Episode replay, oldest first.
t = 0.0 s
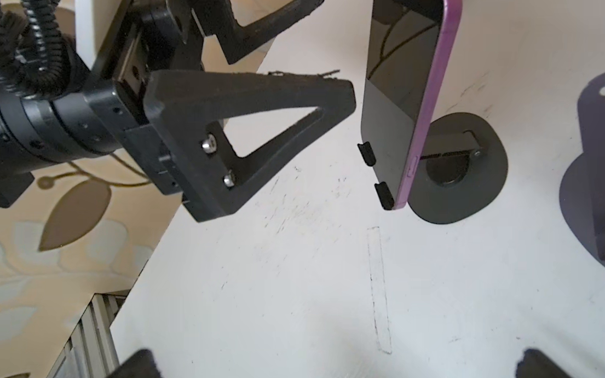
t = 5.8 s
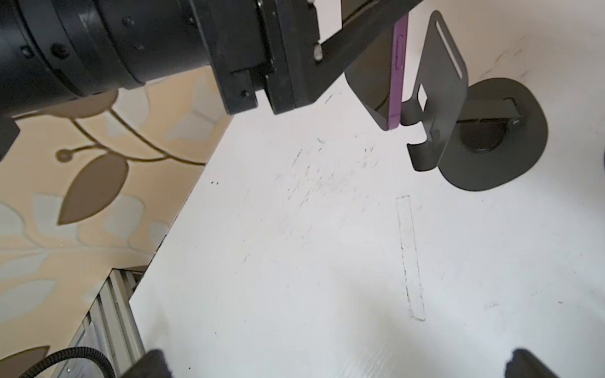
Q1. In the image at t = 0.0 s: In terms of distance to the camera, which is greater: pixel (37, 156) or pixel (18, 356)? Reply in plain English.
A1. Pixel (18, 356), I'd say.

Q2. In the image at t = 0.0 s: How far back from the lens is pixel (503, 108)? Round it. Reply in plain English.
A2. It's roughly 10 inches from the lens.

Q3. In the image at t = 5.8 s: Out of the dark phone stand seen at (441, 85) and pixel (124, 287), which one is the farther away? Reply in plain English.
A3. Pixel (124, 287), by depth.

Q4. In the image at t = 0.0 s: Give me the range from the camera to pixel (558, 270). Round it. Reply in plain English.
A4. Approximately 8 inches.

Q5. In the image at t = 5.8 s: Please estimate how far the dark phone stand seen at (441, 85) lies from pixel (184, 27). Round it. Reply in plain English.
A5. It's about 6 inches.

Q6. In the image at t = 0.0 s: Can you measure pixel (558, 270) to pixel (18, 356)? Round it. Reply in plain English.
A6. Looks like 27 inches.

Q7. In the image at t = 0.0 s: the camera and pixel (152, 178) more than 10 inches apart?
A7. Nope.

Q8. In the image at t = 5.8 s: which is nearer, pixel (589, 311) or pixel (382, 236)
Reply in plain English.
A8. That would be pixel (589, 311).

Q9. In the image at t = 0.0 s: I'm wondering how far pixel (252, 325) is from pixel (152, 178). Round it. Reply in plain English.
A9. 9 inches

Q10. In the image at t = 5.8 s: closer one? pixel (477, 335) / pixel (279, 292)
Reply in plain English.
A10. I'd say pixel (477, 335).

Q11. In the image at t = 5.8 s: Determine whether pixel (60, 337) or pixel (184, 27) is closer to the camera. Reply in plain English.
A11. Should be pixel (184, 27).

